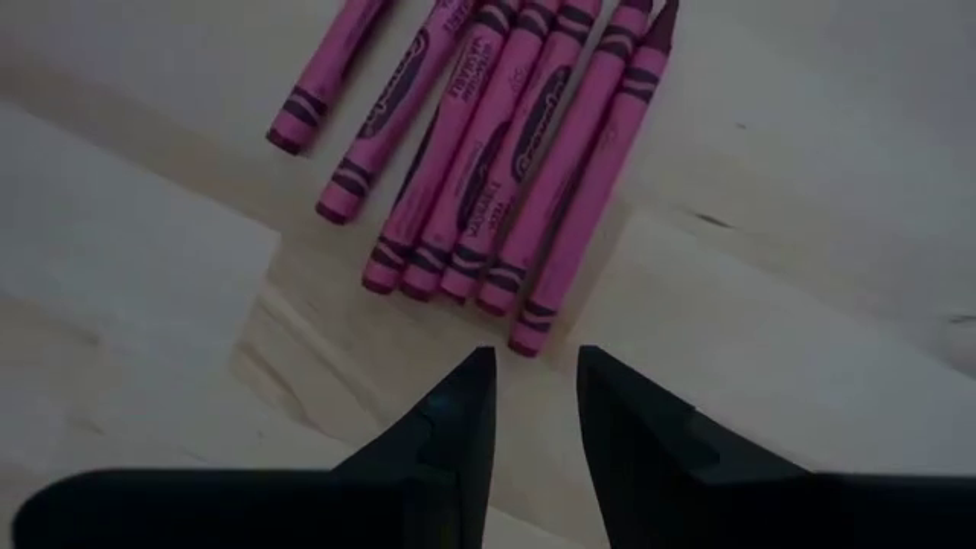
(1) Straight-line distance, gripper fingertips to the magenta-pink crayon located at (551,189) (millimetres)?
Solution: 40 mm.
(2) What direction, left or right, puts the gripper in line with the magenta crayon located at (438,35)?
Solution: Left.
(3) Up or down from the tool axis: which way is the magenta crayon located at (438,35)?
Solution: Up.
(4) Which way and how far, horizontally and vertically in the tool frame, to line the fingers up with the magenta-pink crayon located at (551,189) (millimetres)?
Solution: Right 3 mm; up 33 mm.
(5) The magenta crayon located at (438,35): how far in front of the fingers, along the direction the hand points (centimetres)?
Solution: 3.1 cm.
